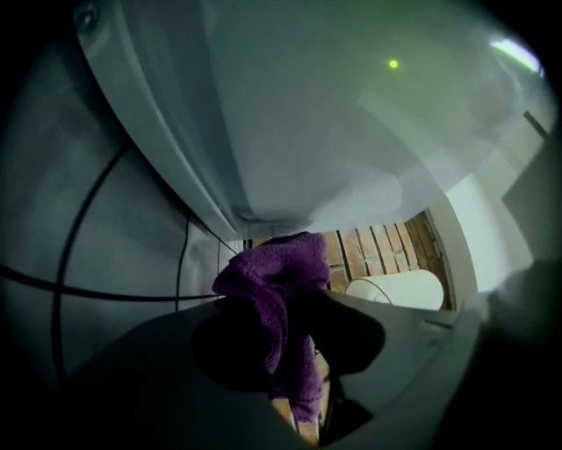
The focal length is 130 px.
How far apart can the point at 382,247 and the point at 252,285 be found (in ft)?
1.351

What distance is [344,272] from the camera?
301 millimetres

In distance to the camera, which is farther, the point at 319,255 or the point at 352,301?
the point at 319,255

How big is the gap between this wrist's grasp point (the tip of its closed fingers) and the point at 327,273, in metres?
0.036

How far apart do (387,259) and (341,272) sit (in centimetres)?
16.4

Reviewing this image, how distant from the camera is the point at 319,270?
0.087m

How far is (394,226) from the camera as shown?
1.224ft

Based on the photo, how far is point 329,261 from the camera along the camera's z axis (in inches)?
12.32

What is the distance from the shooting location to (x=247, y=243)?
31.5 centimetres

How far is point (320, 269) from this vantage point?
8.8cm

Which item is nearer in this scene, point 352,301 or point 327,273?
point 352,301

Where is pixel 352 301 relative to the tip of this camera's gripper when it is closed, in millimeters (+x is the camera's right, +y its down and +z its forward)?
(28, -13, -52)

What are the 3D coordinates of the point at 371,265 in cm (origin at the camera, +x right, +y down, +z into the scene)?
(24.3, 11.6, 31.3)

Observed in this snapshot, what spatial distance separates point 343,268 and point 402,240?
257 millimetres

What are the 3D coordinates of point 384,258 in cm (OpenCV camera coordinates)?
(29.4, 10.3, 32.3)

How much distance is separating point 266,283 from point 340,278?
11.00 inches

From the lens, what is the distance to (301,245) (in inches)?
3.67

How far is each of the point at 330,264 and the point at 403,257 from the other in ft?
0.865

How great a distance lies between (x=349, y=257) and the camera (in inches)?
12.62

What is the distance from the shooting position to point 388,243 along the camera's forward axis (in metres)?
0.344

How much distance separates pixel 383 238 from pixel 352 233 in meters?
0.113

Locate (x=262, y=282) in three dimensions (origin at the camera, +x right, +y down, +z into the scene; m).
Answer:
(-0.013, 0.037, 0.079)
